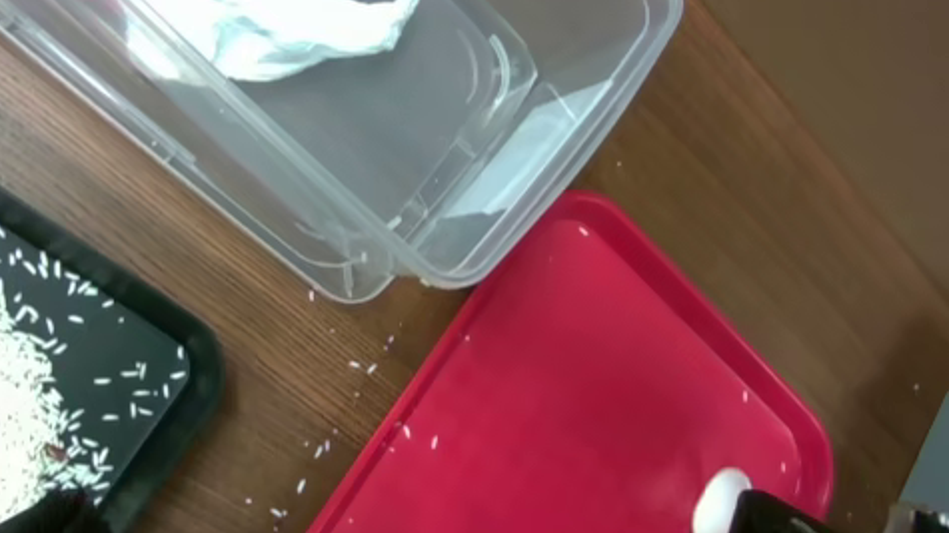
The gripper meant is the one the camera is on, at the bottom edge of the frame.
**Question:** Which one's closer to the fingers, the white tissue or the spoon near [718, 504]?
**Answer:** white tissue

